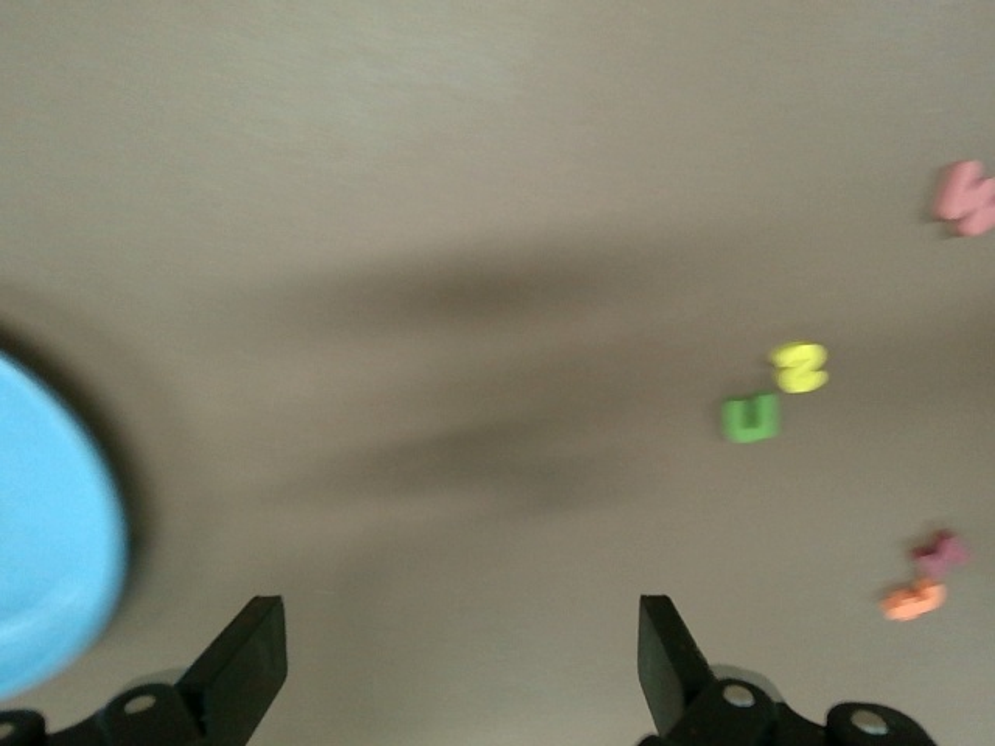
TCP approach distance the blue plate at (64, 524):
10.8 centimetres.
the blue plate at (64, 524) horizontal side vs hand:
Left.
